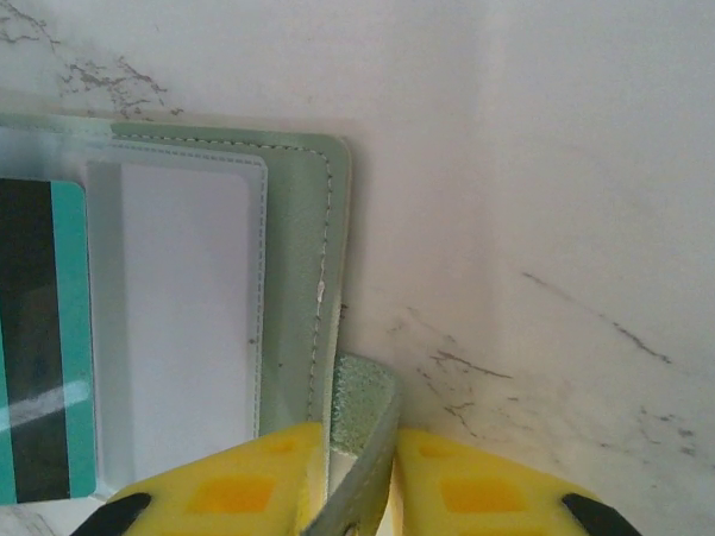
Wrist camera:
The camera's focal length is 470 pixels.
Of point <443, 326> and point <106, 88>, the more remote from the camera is point <106, 88>.
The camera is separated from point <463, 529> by 5.7 cm.
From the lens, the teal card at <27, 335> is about 11.3 cm away.
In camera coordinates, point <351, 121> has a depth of 8.4 cm.
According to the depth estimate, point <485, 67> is 7.4 cm from the camera.
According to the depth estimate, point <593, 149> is 7.0 cm from the camera.
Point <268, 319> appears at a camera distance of 9.3 cm.
